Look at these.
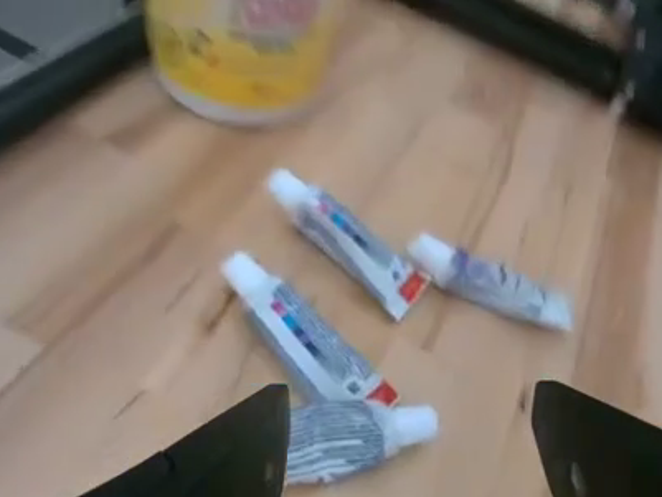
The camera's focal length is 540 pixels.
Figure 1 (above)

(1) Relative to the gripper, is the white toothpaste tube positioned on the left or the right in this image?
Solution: right
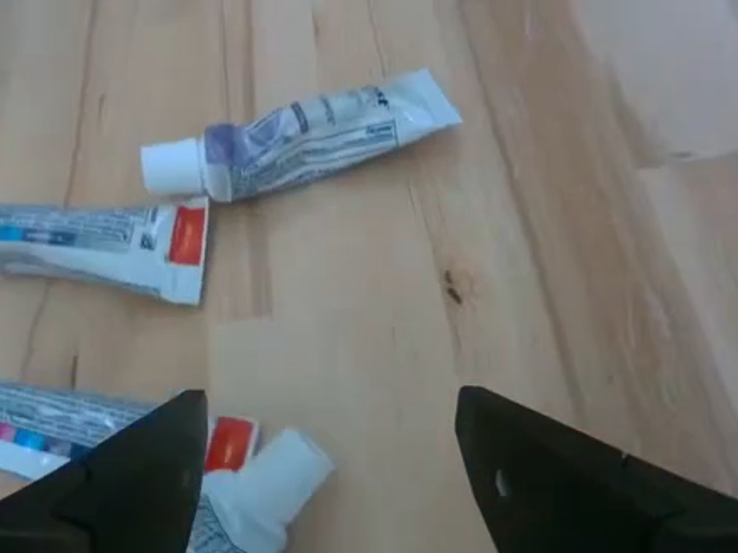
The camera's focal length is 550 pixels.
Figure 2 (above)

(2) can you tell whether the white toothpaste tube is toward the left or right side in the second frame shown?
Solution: left
